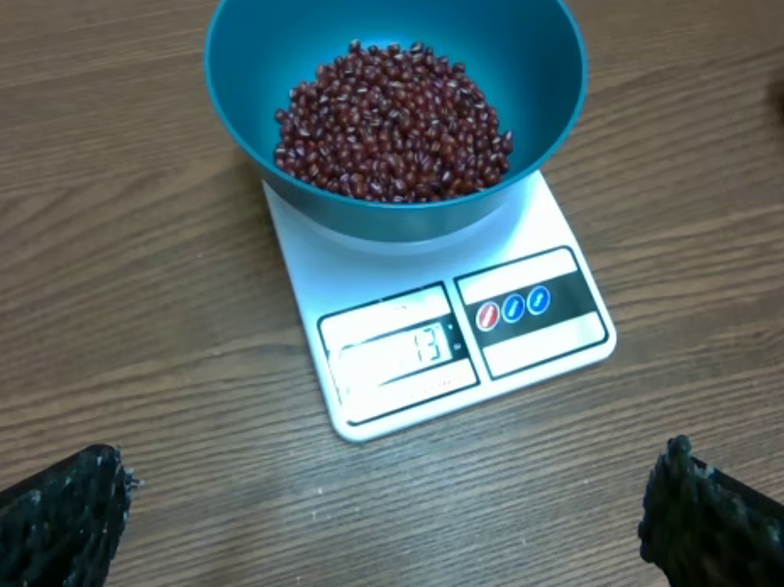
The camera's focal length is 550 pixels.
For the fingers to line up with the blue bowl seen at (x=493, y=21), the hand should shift 5.1 cm right.
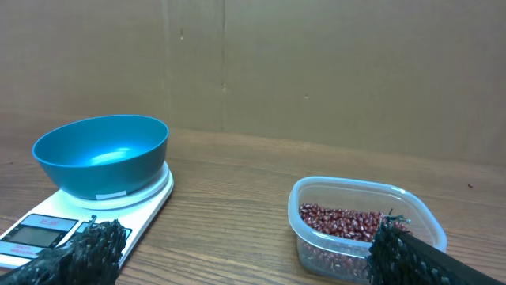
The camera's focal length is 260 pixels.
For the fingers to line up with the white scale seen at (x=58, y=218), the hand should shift 24.5 cm left.
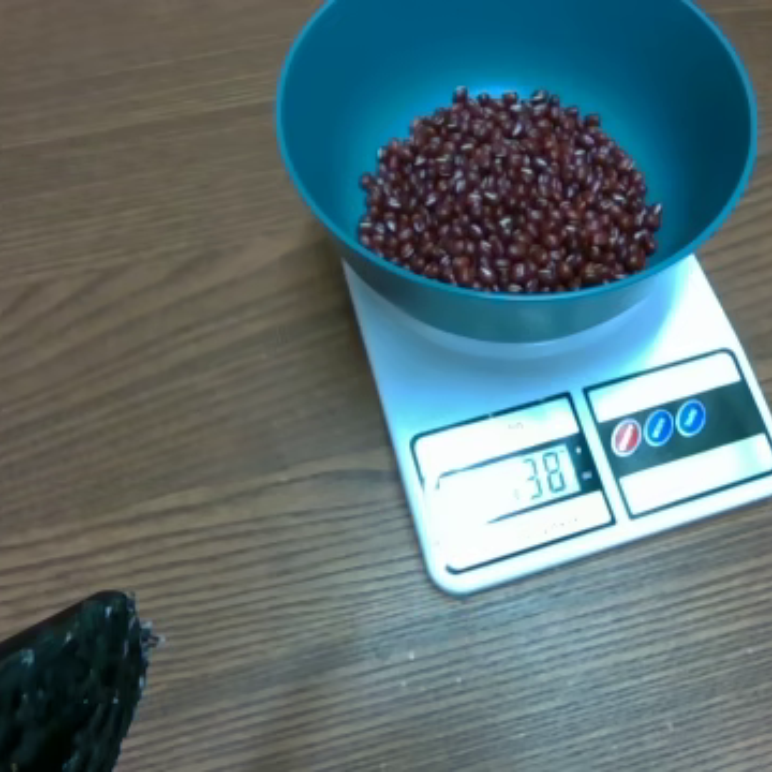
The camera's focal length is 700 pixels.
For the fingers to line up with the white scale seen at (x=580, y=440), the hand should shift 3.8 cm right.
